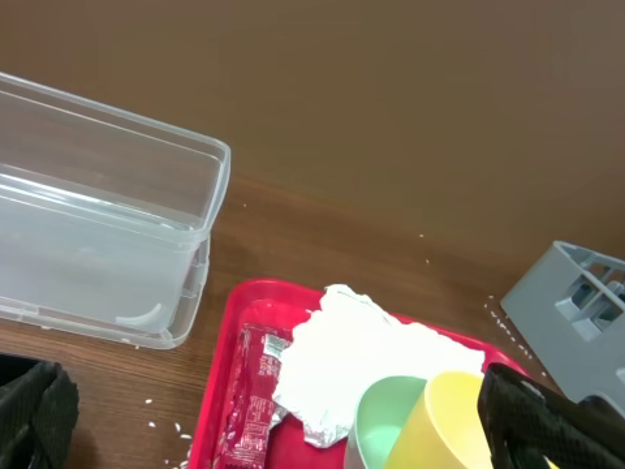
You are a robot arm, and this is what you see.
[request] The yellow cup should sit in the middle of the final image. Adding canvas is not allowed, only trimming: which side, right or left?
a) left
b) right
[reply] a
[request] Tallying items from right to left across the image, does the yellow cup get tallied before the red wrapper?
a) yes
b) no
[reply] a
